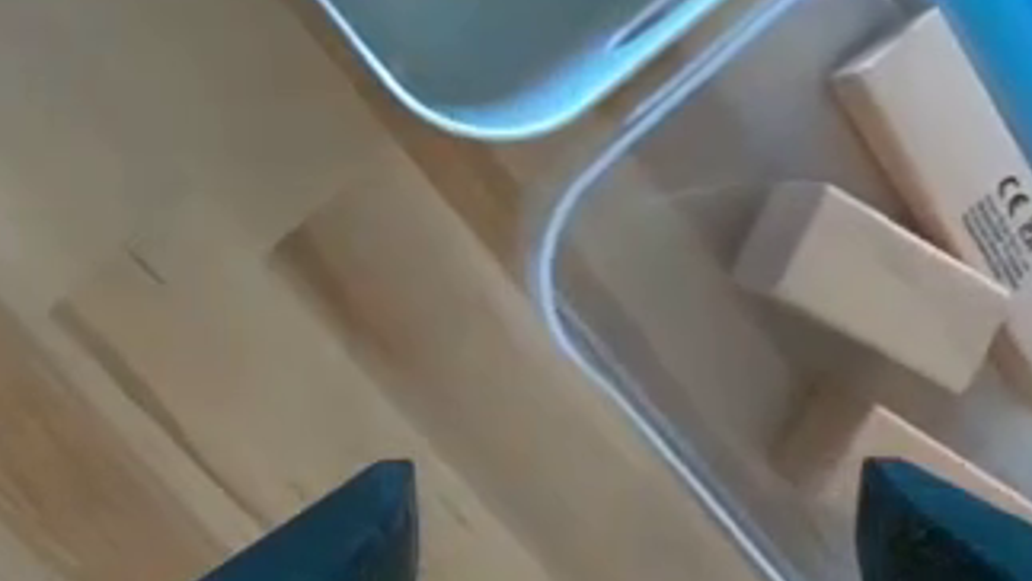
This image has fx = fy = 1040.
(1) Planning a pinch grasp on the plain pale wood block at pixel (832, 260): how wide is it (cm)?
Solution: 2.9 centimetres
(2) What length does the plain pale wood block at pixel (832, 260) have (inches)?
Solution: 2.6 inches
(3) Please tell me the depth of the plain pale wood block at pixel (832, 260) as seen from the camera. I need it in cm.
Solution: 25.0 centimetres
